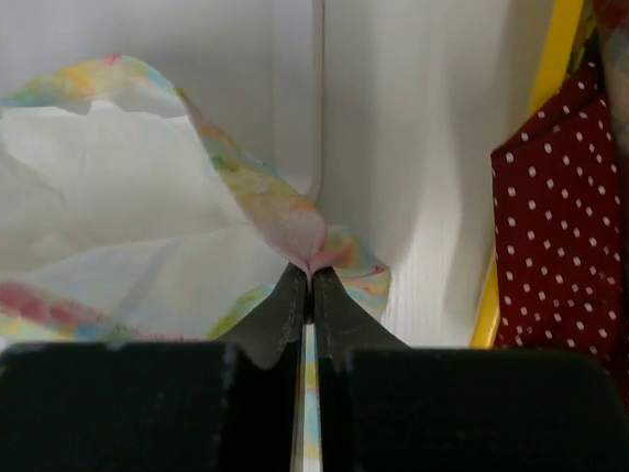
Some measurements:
Prompt: How far from the camera would you say the surface at (x=120, y=359) is (centimeters)? Round it. Answer in a sentence.
Response: The camera sees the surface at (x=120, y=359) at a depth of 3 centimetres.

Prompt: Let me check the distance from the surface at (x=548, y=251) to the surface at (x=306, y=40). I need it in centimeters. Round it. Answer in a sentence.
Response: The actual distance between the surface at (x=548, y=251) and the surface at (x=306, y=40) is close to 19 centimetres.

Prompt: The surface at (x=354, y=188) from the surface at (x=120, y=359), distance (centimeters)? Round it. Answer in a sentence.
Response: The actual distance between the surface at (x=354, y=188) and the surface at (x=120, y=359) is close to 28 centimetres.

Prompt: Which of these two is further from the camera: the surface at (x=96, y=102), the surface at (x=548, y=251)? Answer in a sentence.
Response: From the camera's viewpoint, the farther of the surface at (x=96, y=102) and the surface at (x=548, y=251) is the surface at (x=96, y=102).

Prompt: Distance from the surface at (x=451, y=134) to the surface at (x=96, y=102) (centimeters)? Round it. Answer in a sentence.
Response: The distance from the surface at (x=96, y=102) to the surface at (x=451, y=134) is 23 centimetres.

Prompt: The surface at (x=451, y=134) — depth (centimeters)? Round it. Answer in a sentence.
Response: The surface at (x=451, y=134) sits 29 centimetres from the camera.

